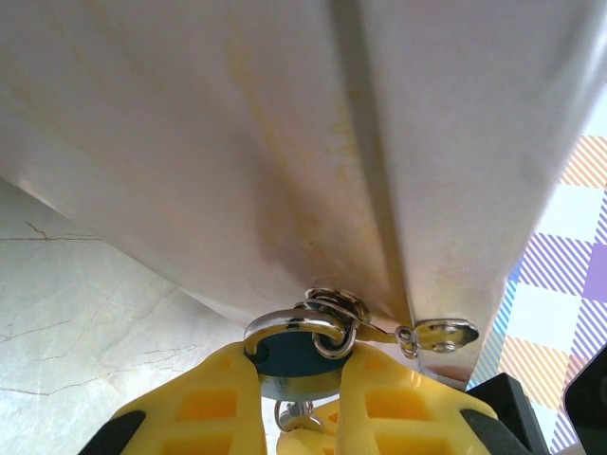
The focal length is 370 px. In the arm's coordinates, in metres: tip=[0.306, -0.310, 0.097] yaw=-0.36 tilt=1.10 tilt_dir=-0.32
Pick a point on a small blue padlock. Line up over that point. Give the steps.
Small blue padlock: at (296, 355)
Going straight down, the gripper lands at: (99, 293)
Gap right in the picture: about -0.006 m (measured in the arm's xy plane; from this camera angle, the point appears right of the landing spot)
Gap up in the picture: about 0.010 m (measured in the arm's xy plane; from this camera angle, the point appears below the landing spot)
Picture right, in the arm's axes = (cos(yaw), sin(yaw)) = (cos(-0.36), sin(-0.36)) = (0.936, -0.352)
Picture up, in the arm's axes = (-sin(yaw), cos(yaw)) = (0.352, 0.936)
Move = gap right * picture right + gap up * picture up = -0.006 * (0.936, -0.352) + 0.010 * (0.352, 0.936) = (-0.002, 0.011) m
Target = tip + move = (0.306, -0.310) + (-0.002, 0.011) = (0.304, -0.299) m
Length of the move = sqrt((-0.002)^2 + 0.011^2) = 0.011 m
Lined up already (within 0.02 m)? 0.011 < 0.02, so yes
